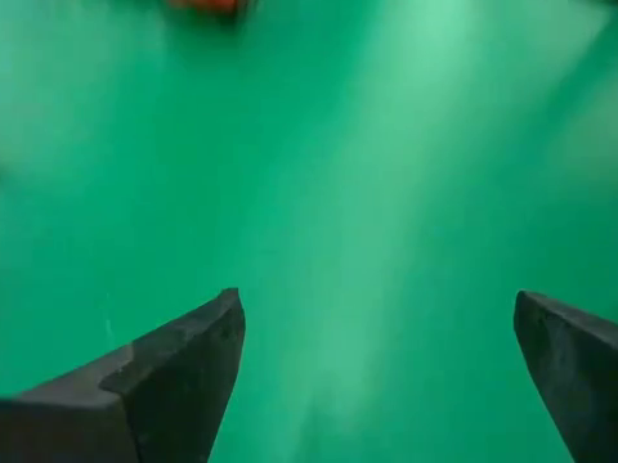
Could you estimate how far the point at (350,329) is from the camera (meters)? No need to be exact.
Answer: The camera is 0.28 m from the point at (350,329).
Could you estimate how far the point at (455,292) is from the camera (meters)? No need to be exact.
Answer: The camera is 0.30 m from the point at (455,292).
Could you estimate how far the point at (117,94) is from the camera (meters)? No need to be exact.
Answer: The camera is 0.35 m from the point at (117,94).
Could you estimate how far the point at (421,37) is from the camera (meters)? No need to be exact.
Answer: The camera is 0.43 m from the point at (421,37).
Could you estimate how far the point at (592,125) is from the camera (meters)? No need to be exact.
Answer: The camera is 0.40 m from the point at (592,125).
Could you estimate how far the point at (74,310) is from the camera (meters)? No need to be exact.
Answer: The camera is 0.27 m from the point at (74,310).
